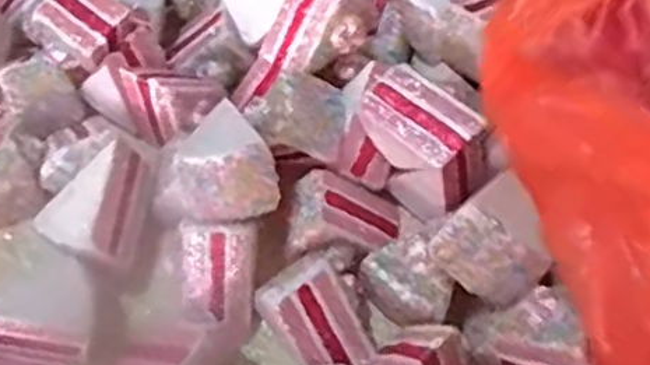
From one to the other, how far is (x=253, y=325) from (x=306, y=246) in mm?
74

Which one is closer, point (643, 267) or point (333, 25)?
point (643, 267)

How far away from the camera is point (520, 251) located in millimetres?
525

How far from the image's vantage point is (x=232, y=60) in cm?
68.7

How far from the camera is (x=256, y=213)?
1.912 ft

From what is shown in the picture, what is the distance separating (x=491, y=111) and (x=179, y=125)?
0.29m

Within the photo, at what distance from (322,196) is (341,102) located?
0.259 ft

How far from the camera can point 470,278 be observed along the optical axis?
538 mm

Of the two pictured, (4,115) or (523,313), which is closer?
(523,313)

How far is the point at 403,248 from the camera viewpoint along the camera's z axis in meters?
0.59

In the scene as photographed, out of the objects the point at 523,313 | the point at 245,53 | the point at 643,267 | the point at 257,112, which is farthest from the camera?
the point at 245,53

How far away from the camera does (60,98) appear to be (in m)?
0.68

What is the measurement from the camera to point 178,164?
1.859ft

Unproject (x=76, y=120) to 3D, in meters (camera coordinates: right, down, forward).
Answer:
(-0.214, -0.053, 0.698)

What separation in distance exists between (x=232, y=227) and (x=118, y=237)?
95 millimetres

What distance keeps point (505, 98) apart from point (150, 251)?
1.058 ft

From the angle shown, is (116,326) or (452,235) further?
(116,326)

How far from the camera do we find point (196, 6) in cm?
72.0

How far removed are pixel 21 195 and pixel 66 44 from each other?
0.420 ft

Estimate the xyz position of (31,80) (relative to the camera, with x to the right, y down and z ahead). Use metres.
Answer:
(-0.241, -0.084, 0.664)

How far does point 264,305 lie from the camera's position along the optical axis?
568 mm

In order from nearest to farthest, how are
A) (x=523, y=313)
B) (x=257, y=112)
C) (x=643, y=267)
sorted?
(x=643, y=267) → (x=523, y=313) → (x=257, y=112)

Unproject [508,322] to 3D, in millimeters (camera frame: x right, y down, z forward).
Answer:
(113, 86, 513)
